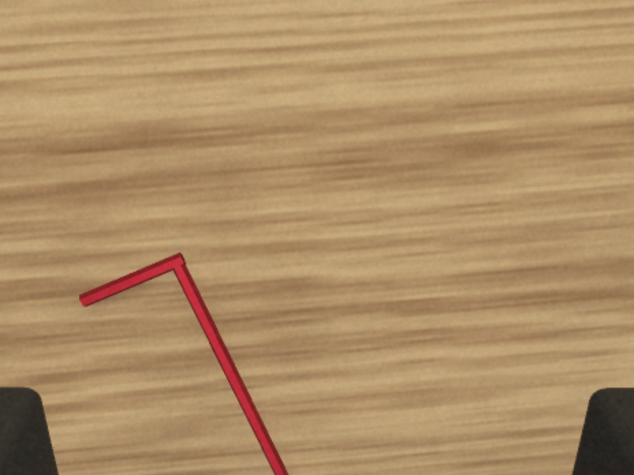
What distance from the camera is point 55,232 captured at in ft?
0.604

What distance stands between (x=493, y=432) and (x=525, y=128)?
0.093 meters

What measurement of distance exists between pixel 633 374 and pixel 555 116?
3.34 inches

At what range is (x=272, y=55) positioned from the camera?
177 mm

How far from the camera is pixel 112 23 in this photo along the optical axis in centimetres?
17.2

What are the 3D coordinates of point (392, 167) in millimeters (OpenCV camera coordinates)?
(21, -20, 186)

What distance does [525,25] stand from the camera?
0.179 m

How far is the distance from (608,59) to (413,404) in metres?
0.114

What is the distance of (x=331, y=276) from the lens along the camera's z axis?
0.193 m

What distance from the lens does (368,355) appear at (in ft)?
0.654

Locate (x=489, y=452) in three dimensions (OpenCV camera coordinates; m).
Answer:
(0.054, 0.067, 0.210)

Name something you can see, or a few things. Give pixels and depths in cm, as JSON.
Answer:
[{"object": "hex key", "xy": [215, 343], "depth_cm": 19.1}]

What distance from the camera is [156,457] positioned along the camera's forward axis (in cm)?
20.2

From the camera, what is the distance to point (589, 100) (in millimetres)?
186

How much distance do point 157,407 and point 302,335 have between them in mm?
48
